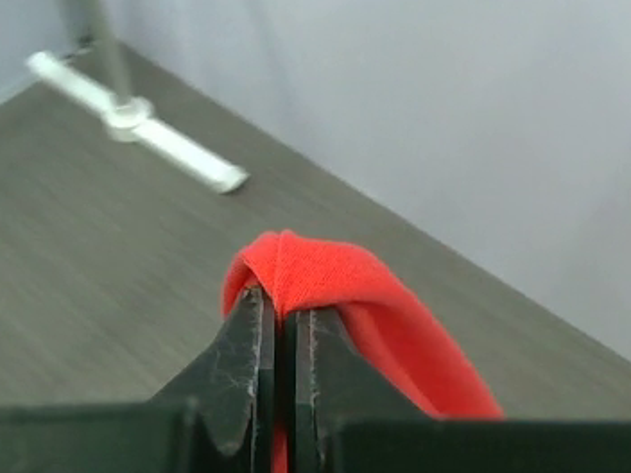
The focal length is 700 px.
Looking at the spot at pixel (630, 110) and the spot at pixel (207, 235), the camera sits closer to the spot at pixel (630, 110).
The distance from the camera to the spot at pixel (384, 316) is 0.148 m.
Relative to the camera, the spot at pixel (147, 13) is deeper than the spot at pixel (474, 287) by 0.159 m.
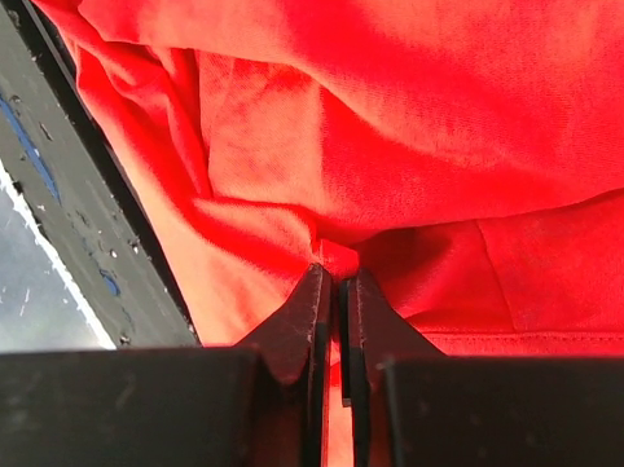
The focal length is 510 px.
Looking at the spot at pixel (324, 175) and the spot at pixel (128, 105), the camera sits closer to the spot at pixel (324, 175).
The distance from the camera to the spot at pixel (559, 0) is 0.112 m.
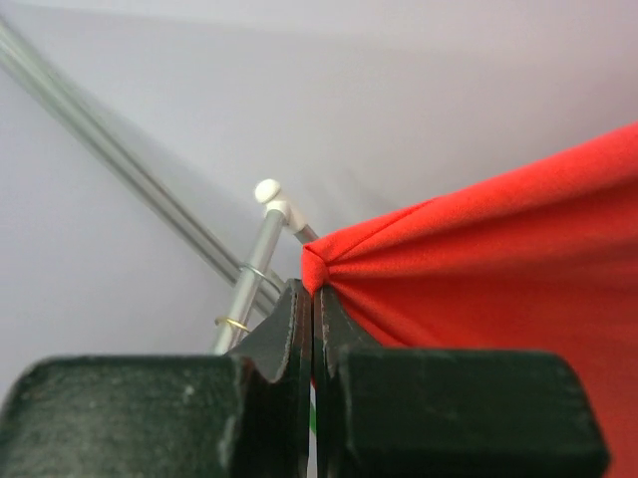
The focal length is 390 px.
The distance from the camera to the spot at pixel (39, 252) is 0.451 m.
